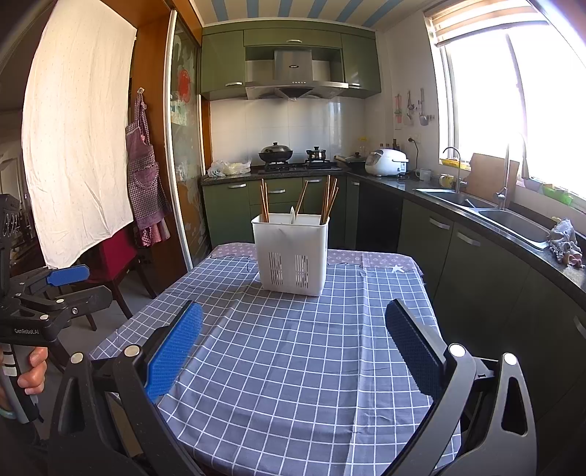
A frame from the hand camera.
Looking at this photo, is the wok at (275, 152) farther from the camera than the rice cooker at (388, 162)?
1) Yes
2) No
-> 1
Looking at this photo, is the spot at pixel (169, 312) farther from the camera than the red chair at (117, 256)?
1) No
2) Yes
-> 1
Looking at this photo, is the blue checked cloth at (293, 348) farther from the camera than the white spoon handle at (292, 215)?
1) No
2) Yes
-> 1
